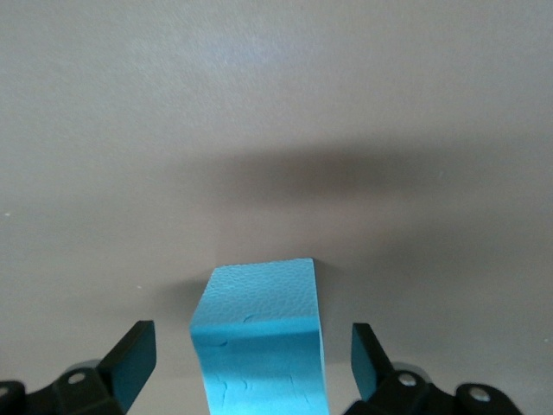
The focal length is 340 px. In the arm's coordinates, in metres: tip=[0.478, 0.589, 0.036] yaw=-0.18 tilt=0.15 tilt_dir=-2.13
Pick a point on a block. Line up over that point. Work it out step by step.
Block: at (256, 322)
Where the gripper would land: (256, 330)
Error right in the picture ≈ 0.002 m
Error up in the picture ≈ 0.014 m
Picture right, in the arm's axes = (cos(yaw), sin(yaw)) = (cos(-0.18), sin(-0.18)) = (0.984, -0.179)
Picture up, in the arm's axes = (-sin(yaw), cos(yaw)) = (0.179, 0.984)
Move = error right × picture right + error up × picture up = 0.002 × (0.984, -0.179) + 0.014 × (0.179, 0.984) = (0.004, 0.013) m
Goal = tip + move = (0.478, 0.589) + (0.004, 0.013) = (0.482, 0.602) m
Length of the move = √(0.004² + 0.013²) = 0.014 m
Lined up already (within 0.02 m)? 0.014 < 0.02, so yes
